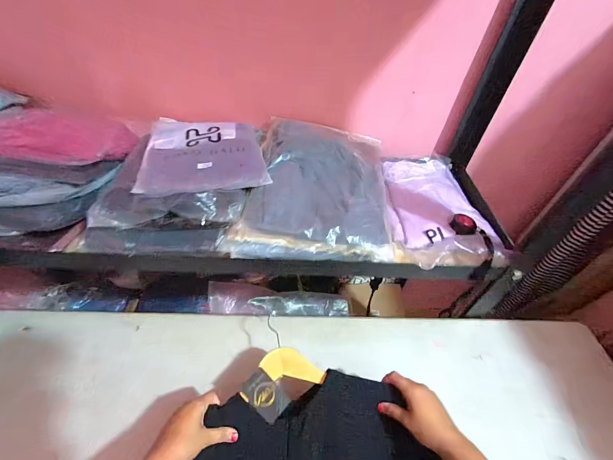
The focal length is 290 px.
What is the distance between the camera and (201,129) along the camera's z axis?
2.313 ft

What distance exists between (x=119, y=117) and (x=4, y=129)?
0.294 meters

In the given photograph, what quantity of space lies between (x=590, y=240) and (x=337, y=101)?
0.781 m

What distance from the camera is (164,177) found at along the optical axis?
1.904 feet

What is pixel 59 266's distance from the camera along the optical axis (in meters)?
1.074

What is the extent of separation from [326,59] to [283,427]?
2.913ft

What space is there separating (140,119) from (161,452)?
31.60 inches

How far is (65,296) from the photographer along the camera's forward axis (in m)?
1.101

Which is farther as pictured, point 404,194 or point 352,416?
point 404,194

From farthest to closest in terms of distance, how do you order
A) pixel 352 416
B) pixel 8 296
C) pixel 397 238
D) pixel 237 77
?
pixel 8 296, pixel 237 77, pixel 397 238, pixel 352 416

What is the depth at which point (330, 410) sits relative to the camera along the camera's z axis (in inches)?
19.72

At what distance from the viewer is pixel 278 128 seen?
723 millimetres

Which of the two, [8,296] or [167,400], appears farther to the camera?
[8,296]

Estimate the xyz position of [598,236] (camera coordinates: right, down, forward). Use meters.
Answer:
(0.762, 0.016, 0.756)

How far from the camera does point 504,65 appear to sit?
63.8cm

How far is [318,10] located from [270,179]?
21.39 inches

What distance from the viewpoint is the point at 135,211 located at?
559 mm

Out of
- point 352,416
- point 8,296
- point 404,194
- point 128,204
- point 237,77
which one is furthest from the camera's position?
point 8,296

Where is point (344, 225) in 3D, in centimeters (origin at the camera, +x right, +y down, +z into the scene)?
(7.5, -0.9, 56.8)

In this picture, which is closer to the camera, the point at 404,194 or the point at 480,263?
the point at 480,263

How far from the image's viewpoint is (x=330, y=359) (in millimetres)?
801

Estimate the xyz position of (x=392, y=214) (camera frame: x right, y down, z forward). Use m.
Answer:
(0.206, -0.038, 0.693)

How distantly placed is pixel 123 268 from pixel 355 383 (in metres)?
1.052
